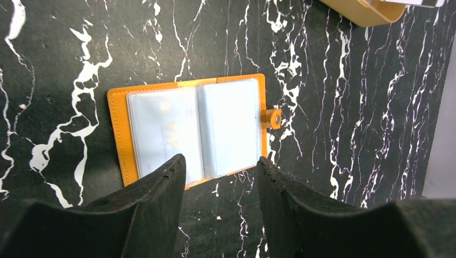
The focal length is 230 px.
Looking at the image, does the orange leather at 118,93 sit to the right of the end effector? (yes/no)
No.
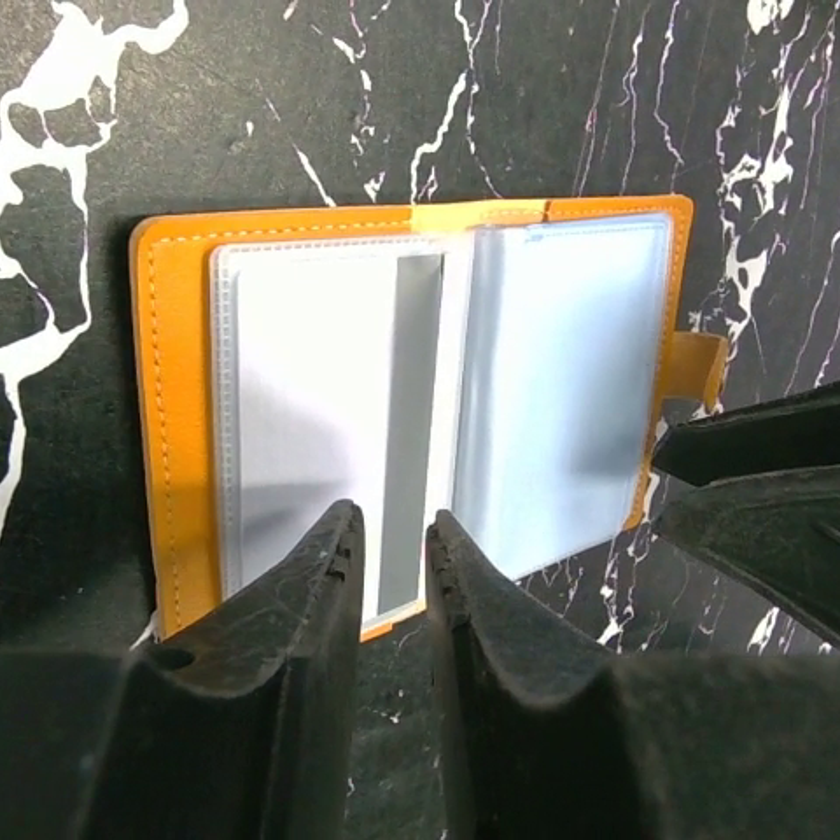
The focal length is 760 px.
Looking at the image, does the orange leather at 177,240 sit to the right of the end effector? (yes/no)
No.
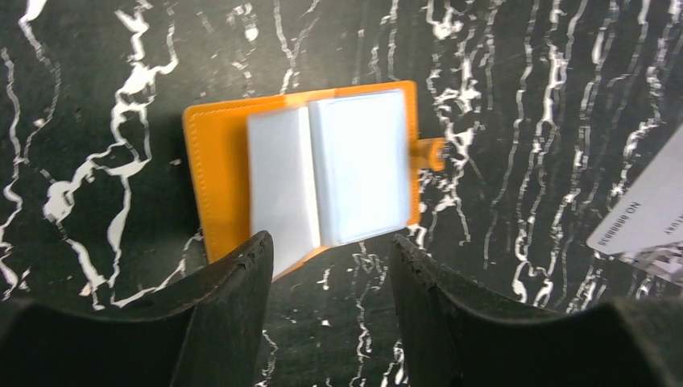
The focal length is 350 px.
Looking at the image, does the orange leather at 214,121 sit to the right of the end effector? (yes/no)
No.
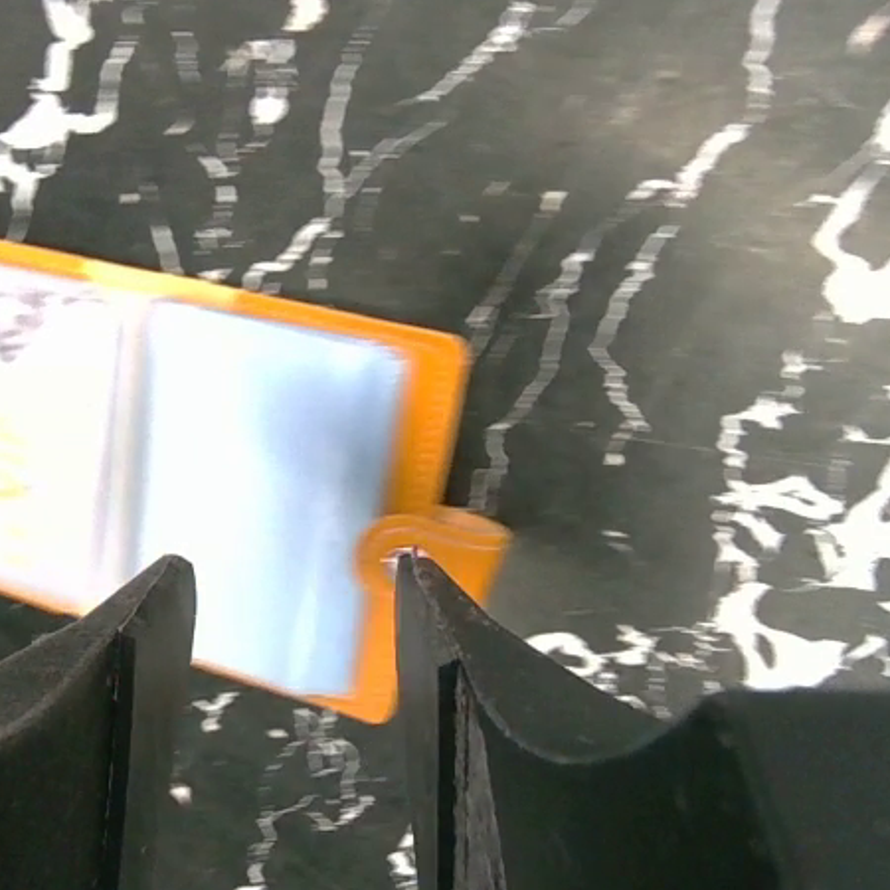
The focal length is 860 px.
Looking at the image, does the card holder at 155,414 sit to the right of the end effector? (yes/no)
No.
